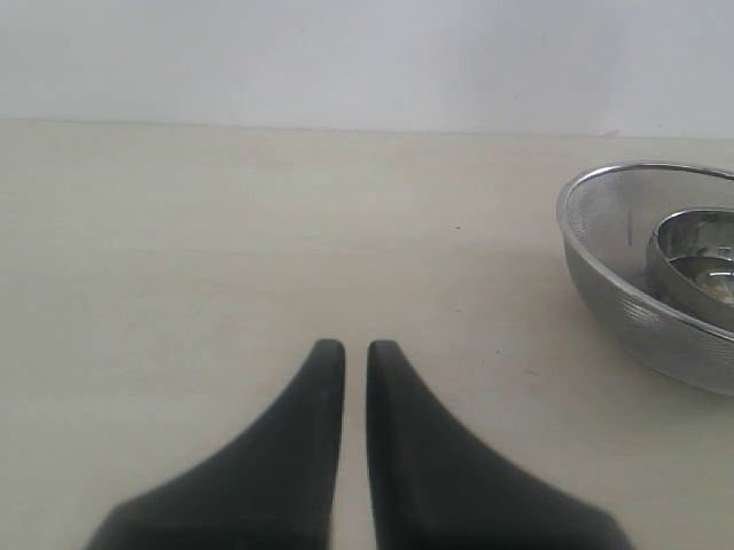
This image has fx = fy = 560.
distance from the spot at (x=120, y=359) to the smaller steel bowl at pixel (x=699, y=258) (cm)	40
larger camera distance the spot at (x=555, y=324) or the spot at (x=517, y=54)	spot at (x=517, y=54)
